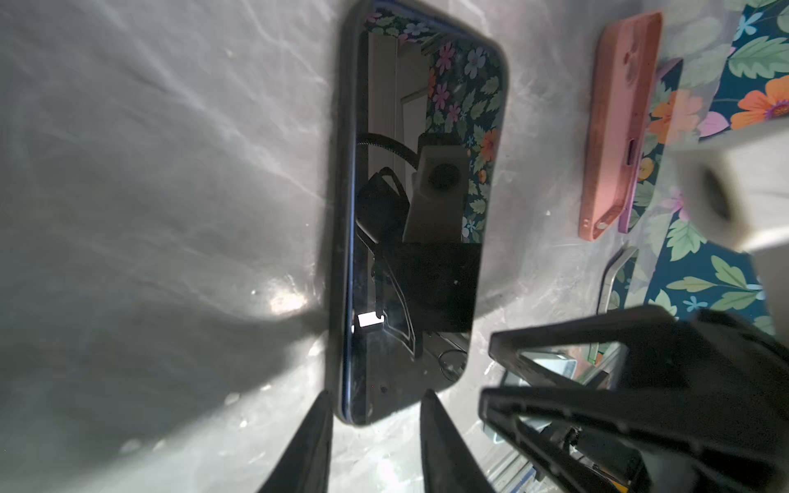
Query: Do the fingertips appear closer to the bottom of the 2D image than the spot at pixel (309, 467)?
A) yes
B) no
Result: B)
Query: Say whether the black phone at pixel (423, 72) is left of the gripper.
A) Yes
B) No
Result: B)
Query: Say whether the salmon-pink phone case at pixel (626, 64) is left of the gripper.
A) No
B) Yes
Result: A)
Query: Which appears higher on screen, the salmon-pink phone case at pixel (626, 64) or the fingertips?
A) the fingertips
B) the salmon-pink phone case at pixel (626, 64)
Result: B)
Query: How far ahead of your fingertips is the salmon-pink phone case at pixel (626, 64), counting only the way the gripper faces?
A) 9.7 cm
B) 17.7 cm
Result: B)
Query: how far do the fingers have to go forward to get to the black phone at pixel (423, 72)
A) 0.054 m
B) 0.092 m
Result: A)
